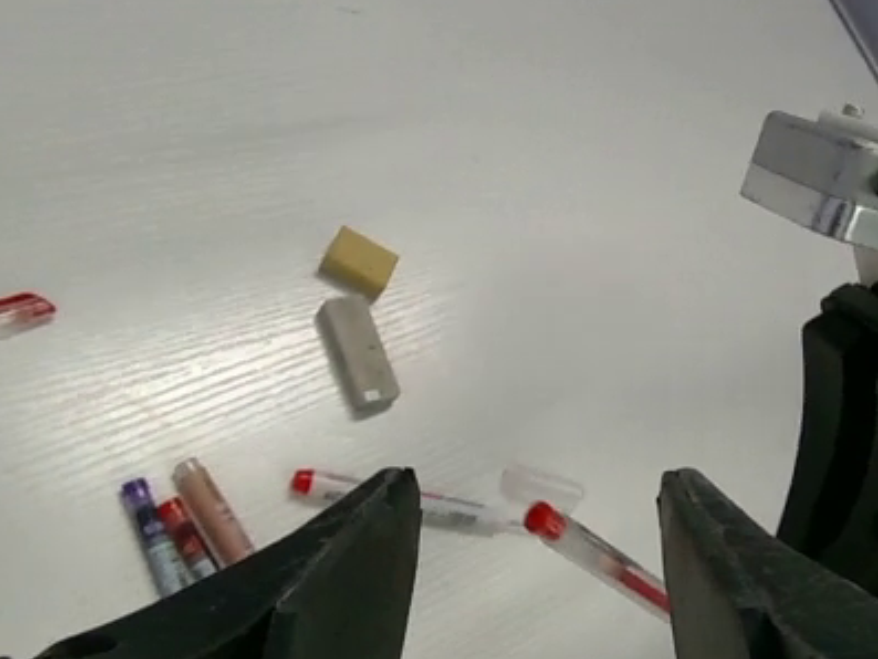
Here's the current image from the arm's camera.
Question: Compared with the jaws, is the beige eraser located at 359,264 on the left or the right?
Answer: left

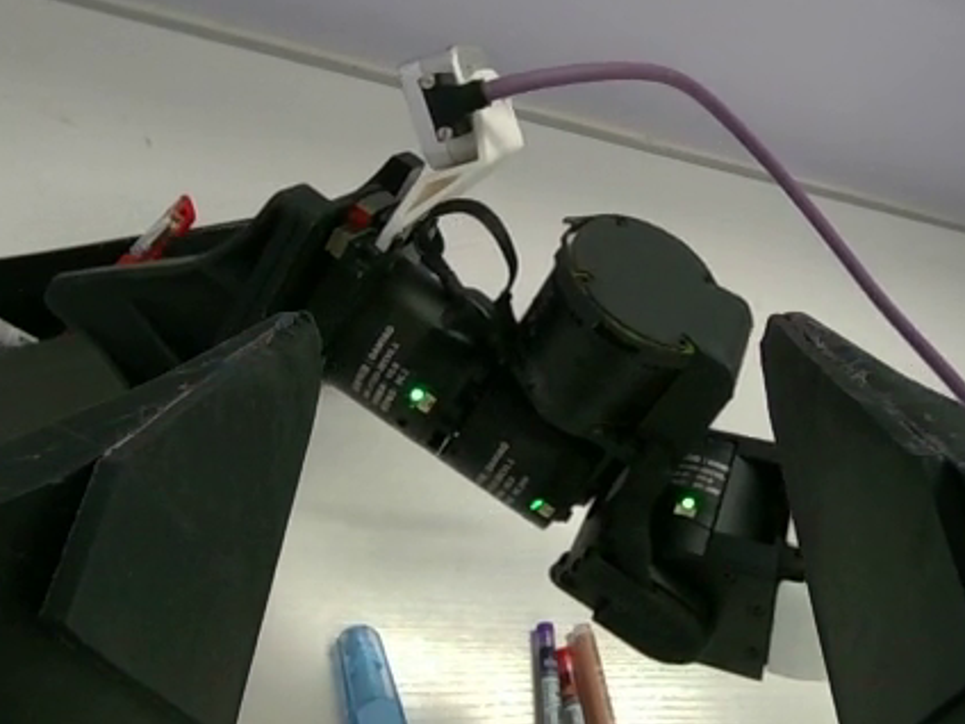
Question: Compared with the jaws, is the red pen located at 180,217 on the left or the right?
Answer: left

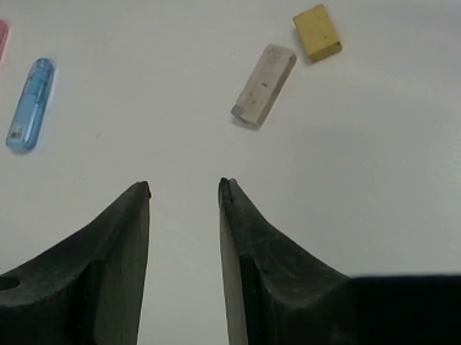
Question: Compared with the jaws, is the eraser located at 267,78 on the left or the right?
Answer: right

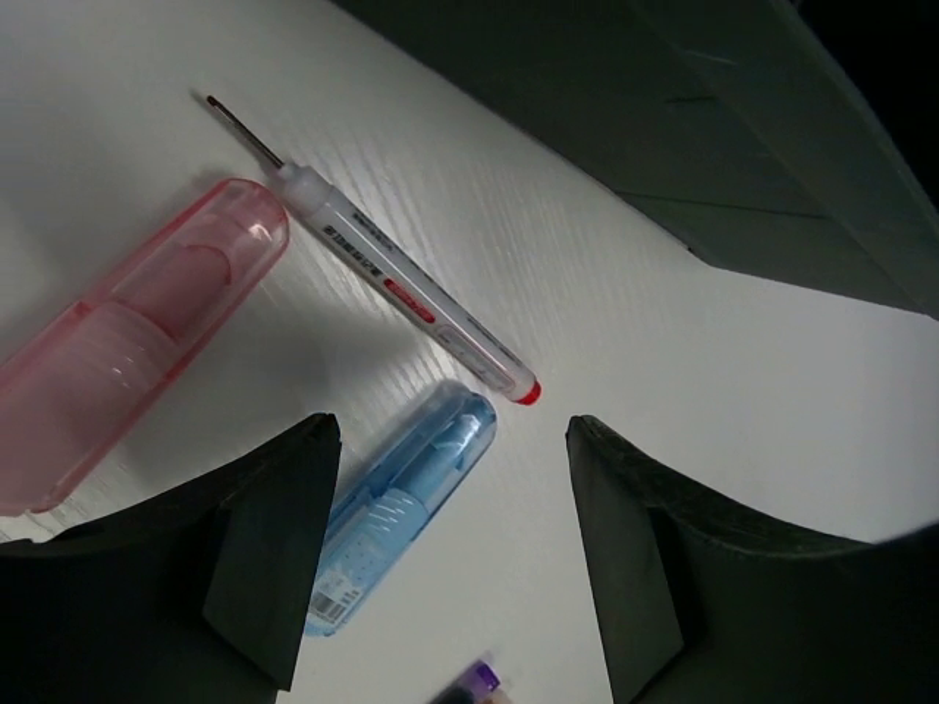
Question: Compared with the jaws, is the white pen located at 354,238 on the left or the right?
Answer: left

